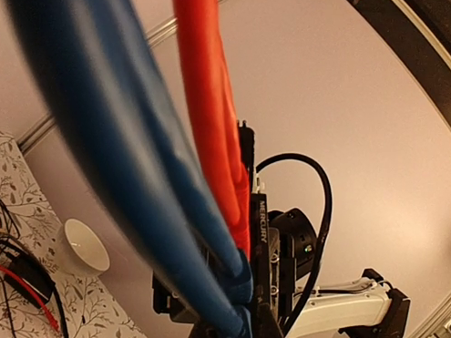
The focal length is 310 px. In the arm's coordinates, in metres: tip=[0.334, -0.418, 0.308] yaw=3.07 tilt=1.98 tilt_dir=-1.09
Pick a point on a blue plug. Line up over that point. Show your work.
Blue plug: pixel (236, 320)
Spot straight below the gripper: below the image
Error right in the image: about -0.005 m
Error up in the image: about -0.027 m (as if seen from straight overhead; perspective puts the point's pixel above the landing spot)
Image right, in the arm's axes = (cos(yaw), sin(yaw)) = (cos(3.07), sin(3.07)) = (-0.997, 0.072)
Image up, in the arm's axes = (-sin(yaw), cos(yaw)) = (-0.072, -0.997)
Move = error right * image right + error up * image up = -0.005 * (-0.997, 0.072) + (-0.027) * (-0.072, -0.997) = (0.007, 0.027) m
Target = tip + move = (0.334, -0.418) + (0.007, 0.027) = (0.341, -0.391) m
Length of the move = sqrt(0.007^2 + 0.027^2) = 0.028 m
Lined up before the move (within 0.02 m)? 0.028 >= 0.02, so no
